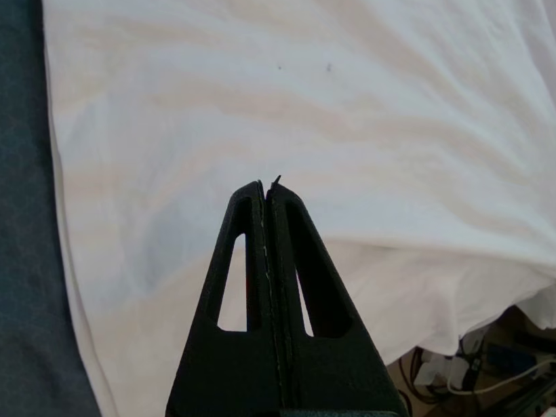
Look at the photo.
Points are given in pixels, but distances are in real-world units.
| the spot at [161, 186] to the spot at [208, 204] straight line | 0.03 m |
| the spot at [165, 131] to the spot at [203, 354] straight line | 0.16 m |
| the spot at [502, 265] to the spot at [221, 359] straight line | 0.43 m |
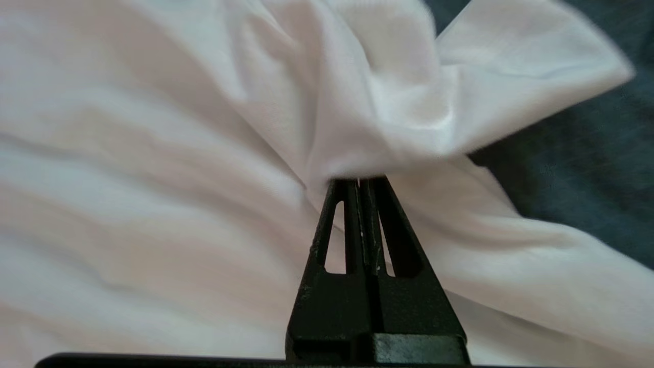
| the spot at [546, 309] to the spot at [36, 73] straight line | 0.26 m |
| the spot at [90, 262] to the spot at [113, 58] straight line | 0.11 m |
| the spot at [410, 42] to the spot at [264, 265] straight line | 0.11 m |
